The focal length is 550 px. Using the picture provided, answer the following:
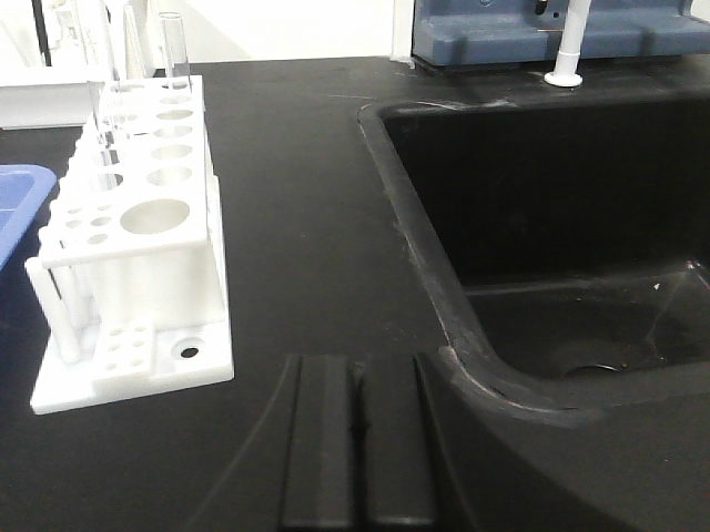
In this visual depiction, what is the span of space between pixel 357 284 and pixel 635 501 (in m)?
0.194

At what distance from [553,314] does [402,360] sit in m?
0.708

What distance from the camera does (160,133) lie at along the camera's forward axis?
338 millimetres

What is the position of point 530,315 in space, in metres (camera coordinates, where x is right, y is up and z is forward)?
(0.241, -0.090, 0.762)

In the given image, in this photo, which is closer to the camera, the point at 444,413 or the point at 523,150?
the point at 444,413

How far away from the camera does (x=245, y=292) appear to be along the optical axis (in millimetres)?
361

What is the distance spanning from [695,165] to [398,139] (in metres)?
0.398

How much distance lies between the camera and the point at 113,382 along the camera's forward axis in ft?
0.933

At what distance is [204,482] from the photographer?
250 mm

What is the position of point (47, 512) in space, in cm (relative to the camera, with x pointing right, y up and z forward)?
(-13.3, -11.3, 23.8)

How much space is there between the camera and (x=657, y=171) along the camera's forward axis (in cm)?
71.4

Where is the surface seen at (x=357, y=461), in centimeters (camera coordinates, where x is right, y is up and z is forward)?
(0.0, -3.2, 8.4)

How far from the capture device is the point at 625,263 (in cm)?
79.6

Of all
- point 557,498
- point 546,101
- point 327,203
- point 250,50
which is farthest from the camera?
point 250,50

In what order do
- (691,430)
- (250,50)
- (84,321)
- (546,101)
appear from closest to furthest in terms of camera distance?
(691,430), (84,321), (546,101), (250,50)

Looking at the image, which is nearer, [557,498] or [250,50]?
[557,498]

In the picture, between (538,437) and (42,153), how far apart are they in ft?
1.663

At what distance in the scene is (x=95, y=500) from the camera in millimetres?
243

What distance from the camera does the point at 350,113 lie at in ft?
2.054

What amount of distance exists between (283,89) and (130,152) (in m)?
0.412

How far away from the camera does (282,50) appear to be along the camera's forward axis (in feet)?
2.594

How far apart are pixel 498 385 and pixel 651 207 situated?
1.859ft

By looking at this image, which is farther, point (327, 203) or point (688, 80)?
point (688, 80)
